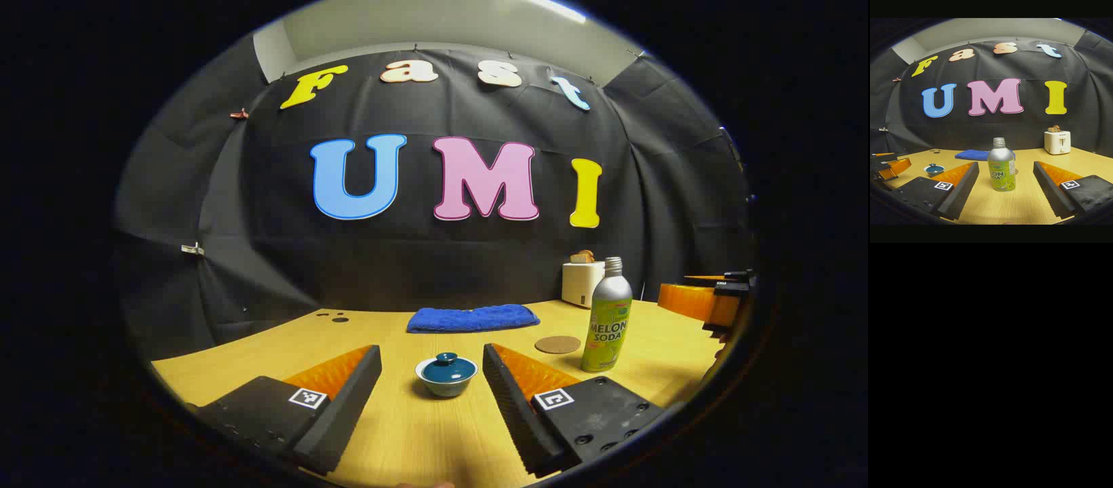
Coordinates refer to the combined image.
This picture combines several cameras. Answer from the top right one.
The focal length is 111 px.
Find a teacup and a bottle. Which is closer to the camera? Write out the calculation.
Teacup: at (935, 169), depth ≈ 31.5 cm
Bottle: at (1001, 166), depth ≈ 23.8 cm
Compare the depths: 23.8 < 31.5
Closer to the camera: bottle
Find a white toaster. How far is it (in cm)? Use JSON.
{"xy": [1057, 141], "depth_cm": 55.2}
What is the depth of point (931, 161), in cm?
51.5
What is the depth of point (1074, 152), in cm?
57.4
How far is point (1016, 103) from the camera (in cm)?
70.1
